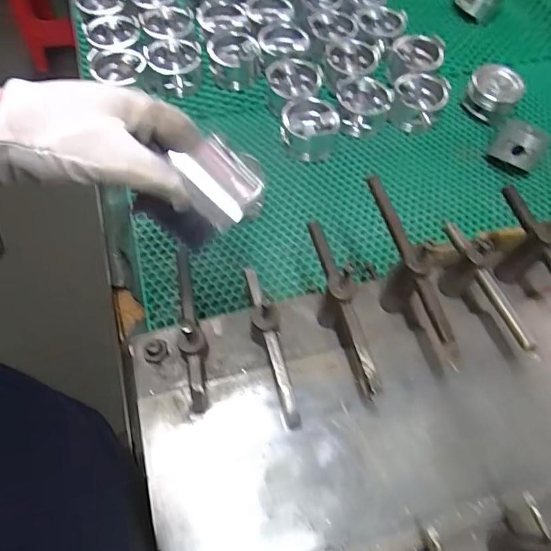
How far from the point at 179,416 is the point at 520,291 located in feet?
1.082

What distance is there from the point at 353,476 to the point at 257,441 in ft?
0.244

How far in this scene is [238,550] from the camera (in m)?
0.285

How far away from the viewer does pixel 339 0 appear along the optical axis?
29.21 inches

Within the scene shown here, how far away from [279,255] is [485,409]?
293 mm

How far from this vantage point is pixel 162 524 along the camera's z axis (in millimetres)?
288

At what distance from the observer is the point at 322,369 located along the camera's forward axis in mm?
347

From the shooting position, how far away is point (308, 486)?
12.00 inches

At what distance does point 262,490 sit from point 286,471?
0.021 m

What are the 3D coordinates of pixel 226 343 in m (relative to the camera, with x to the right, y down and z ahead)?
(-0.042, 0.058, 0.366)

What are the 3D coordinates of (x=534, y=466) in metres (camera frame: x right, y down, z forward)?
(0.197, 0.146, 0.324)

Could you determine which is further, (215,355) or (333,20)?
(333,20)

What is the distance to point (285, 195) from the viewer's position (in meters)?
0.593

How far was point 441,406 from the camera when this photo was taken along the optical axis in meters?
0.335

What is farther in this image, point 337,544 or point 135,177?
point 337,544

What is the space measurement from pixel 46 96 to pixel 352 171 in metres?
0.455

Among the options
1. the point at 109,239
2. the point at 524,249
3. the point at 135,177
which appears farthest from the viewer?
the point at 109,239

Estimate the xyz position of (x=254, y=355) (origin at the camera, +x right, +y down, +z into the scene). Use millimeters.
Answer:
(-18, 67, 360)

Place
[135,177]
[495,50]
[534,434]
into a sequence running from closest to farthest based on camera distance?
1. [135,177]
2. [534,434]
3. [495,50]

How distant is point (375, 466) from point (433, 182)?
0.443 m

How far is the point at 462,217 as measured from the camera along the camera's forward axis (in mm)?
594

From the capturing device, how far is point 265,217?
1.882ft

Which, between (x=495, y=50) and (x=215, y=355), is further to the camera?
(x=495, y=50)
